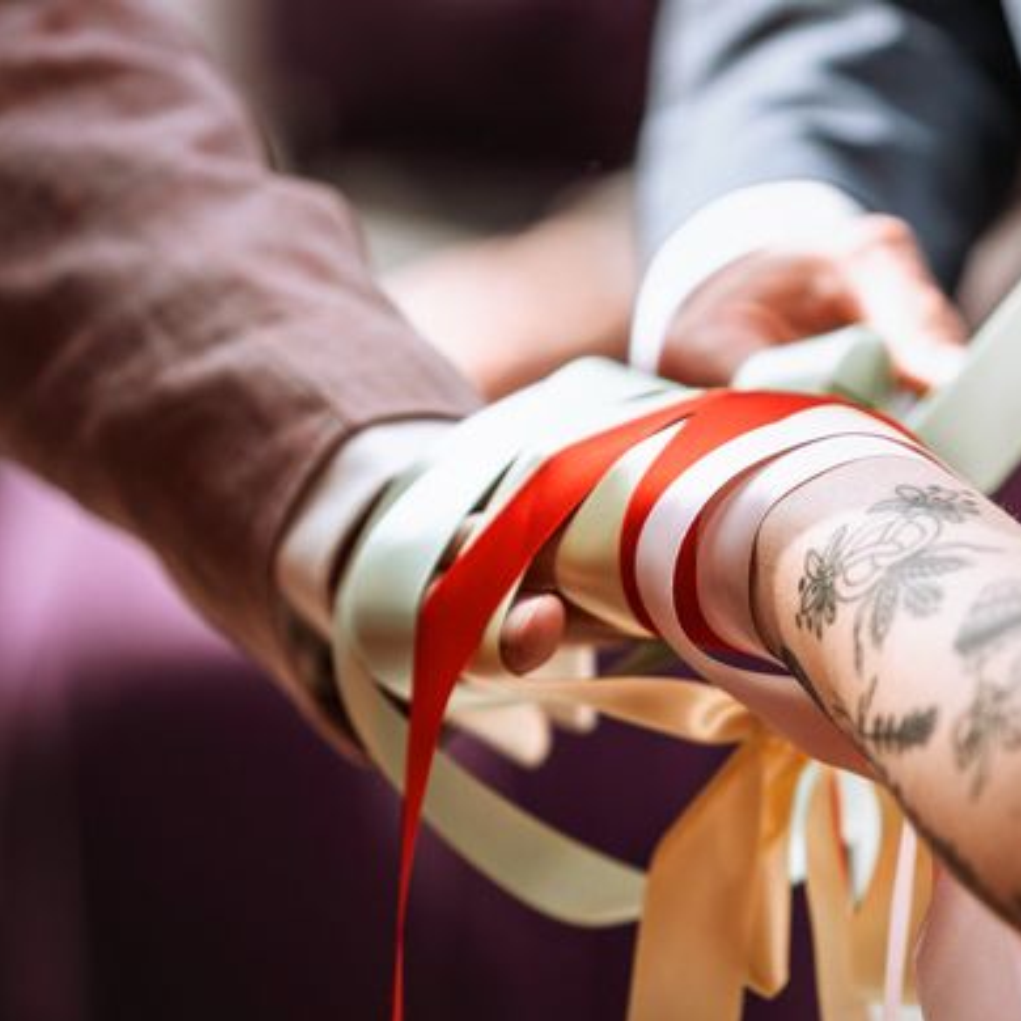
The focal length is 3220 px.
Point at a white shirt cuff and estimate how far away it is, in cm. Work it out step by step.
Pixel: (726, 247)
Opposite edges: (634, 315), (831, 184)
Size in the image = sqrt((831 - 634)^2 + (315 - 184)^2) = 237 px
True size: about 8.0 cm
Distance from the camera = focal length * true size / size in the image = 3220 * 8.0 / 237 = 108.7 cm
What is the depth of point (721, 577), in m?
0.791
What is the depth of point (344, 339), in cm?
96.5
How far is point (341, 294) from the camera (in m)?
0.987
